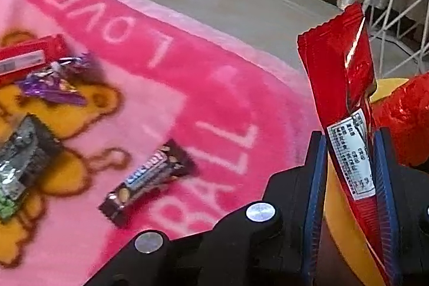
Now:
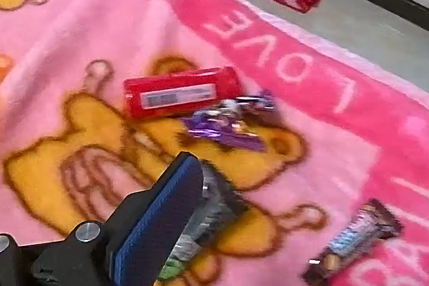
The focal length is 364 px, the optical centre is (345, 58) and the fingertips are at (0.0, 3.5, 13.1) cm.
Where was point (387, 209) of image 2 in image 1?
[184, 149]
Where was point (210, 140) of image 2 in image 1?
[39, 99]
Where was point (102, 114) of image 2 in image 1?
out of view
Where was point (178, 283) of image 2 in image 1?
[14, 221]
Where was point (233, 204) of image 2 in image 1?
[49, 149]
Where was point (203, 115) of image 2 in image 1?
[33, 77]
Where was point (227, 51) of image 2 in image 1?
[62, 21]
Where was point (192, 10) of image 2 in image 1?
out of view
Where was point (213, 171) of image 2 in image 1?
[36, 123]
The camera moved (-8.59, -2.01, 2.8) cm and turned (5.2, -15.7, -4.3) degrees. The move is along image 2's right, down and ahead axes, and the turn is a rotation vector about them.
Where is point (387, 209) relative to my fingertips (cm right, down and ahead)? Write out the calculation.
Same point in image 1: (184, 149)
Lens distortion: too large to triangulate
Estimated depth ≈ 23.5 cm
Right of the camera ≈ 2.9 cm
Down from the camera ≈ 10.4 cm
Offset = (right, down, depth) - fingertips = (2.9, 10.4, 23.5) - (0.0, 3.5, 13.1) = (2.9, 6.9, 10.4) cm
Would closing now pinch that exact spot? no
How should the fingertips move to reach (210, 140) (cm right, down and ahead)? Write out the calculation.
Same point in image 1: (39, 99)
Lens distortion: too large to triangulate
Estimated depth ≈ 24.8 cm
Right of the camera ≈ -9.9 cm
Down from the camera ≈ 6.0 cm
Offset = (right, down, depth) - fingertips = (-9.9, 6.0, 24.8) - (0.0, 3.5, 13.1) = (-9.9, 2.5, 11.7) cm
Would closing now pinch that exact spot? no
